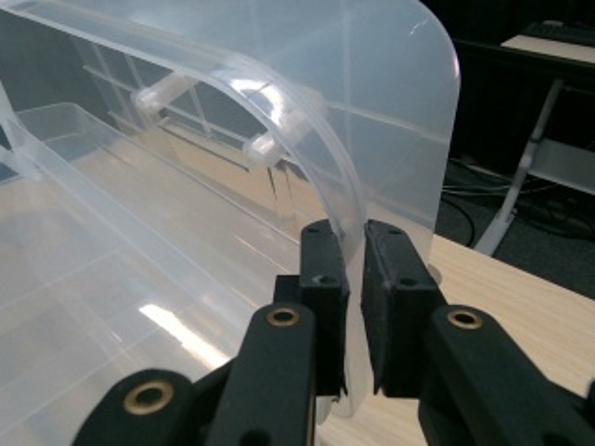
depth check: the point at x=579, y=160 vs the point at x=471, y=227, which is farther the point at x=471, y=227
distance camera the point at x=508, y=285 45 centimeters
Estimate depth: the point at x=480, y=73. 182 centimeters
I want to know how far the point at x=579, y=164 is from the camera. 146 centimeters
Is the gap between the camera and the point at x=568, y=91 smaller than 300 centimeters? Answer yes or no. yes
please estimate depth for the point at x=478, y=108 191 centimeters
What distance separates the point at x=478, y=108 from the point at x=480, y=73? 17 centimeters
